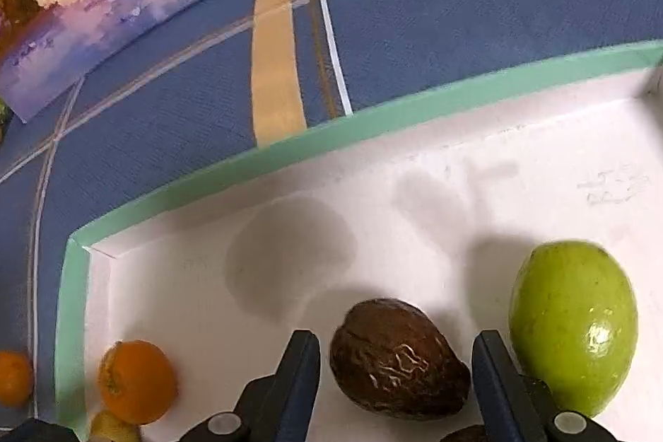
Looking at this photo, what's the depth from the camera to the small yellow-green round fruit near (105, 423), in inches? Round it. about 6 inches
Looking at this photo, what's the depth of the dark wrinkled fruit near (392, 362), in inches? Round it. about 5 inches
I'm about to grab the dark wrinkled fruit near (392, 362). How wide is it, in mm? about 43 millimeters
